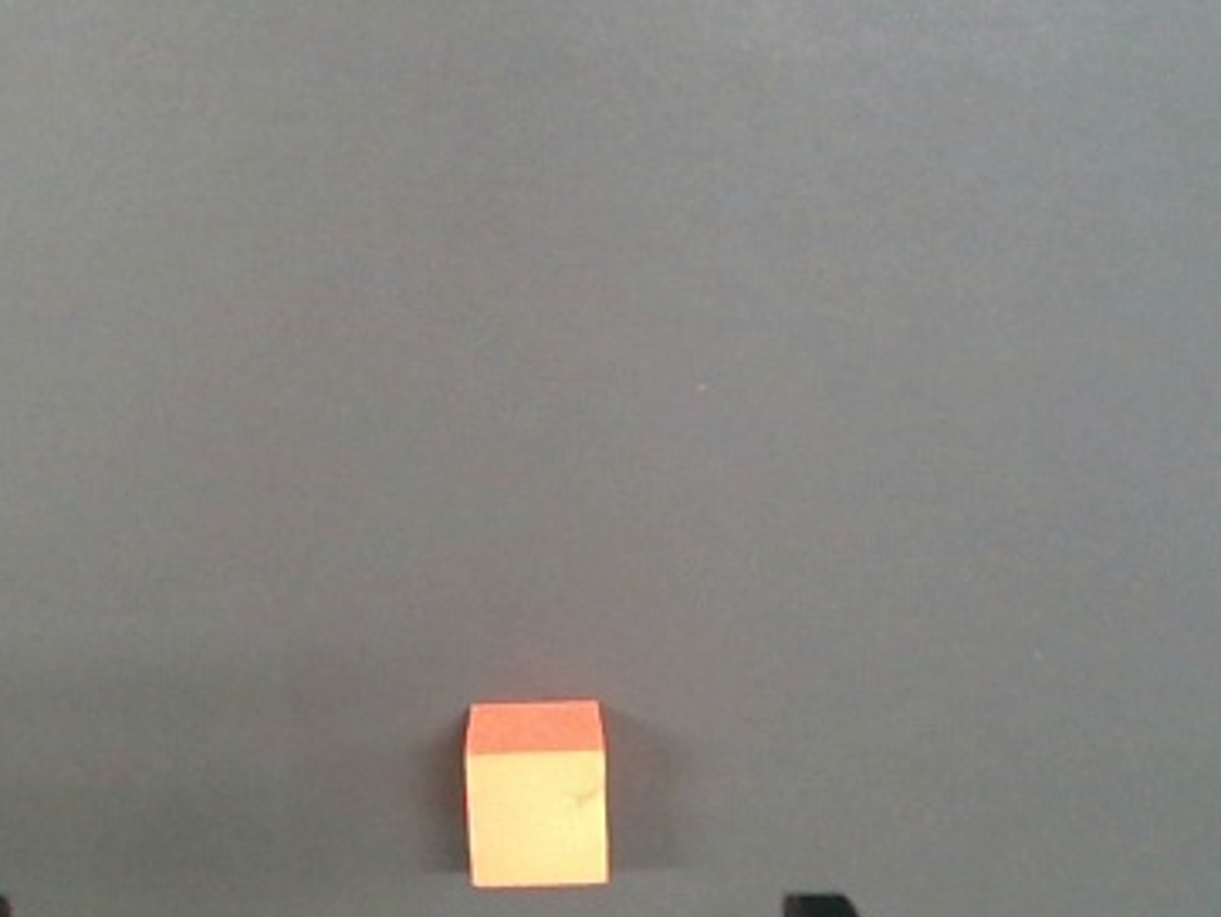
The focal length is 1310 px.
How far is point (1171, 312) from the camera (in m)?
0.579
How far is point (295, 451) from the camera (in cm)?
60.9
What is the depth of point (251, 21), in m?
0.574
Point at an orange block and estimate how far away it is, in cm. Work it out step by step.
Pixel: (536, 759)
Endpoints: (532, 705), (539, 884)
Apparent size = √((539 − 532)² + (884 − 705)²) = 179 px
Actual size ≈ 8.0 cm
Depth = focal length × actual size / apparent size = 1310 × 8.0 / 179 = 58.5 cm
